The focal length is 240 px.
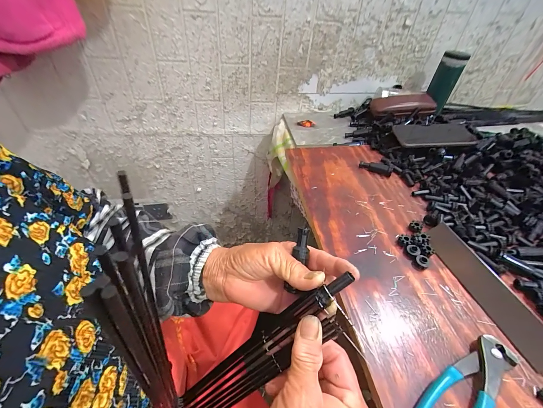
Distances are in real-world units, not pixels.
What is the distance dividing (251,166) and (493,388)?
30.68 inches

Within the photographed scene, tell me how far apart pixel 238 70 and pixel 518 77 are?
903 mm

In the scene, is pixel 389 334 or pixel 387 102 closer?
pixel 389 334

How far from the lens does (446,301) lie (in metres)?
0.311

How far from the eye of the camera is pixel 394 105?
2.087ft

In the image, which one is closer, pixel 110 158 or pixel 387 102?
pixel 387 102

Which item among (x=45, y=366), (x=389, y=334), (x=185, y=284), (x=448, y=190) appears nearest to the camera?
(x=45, y=366)

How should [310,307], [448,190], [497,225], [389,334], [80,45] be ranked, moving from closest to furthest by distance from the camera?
[310,307] < [389,334] < [497,225] < [448,190] < [80,45]

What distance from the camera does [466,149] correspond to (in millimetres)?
545

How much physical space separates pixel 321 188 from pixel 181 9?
0.516 metres

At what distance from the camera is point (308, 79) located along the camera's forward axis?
0.708m

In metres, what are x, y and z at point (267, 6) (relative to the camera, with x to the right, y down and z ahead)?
(-0.009, -0.470, 0.579)

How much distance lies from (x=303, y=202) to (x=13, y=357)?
378mm

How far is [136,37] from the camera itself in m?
0.572

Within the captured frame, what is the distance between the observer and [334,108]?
0.777 meters

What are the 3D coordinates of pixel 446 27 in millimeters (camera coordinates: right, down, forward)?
(469, -473, 650)

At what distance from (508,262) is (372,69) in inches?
24.20

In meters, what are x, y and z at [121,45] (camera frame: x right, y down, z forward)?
(-0.357, -0.375, 0.575)

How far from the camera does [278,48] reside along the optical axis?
0.643m

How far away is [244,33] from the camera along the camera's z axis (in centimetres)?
60.6

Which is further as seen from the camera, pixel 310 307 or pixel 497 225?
pixel 497 225

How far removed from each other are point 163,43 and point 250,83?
0.232 meters

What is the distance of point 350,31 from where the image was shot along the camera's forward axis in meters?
0.630
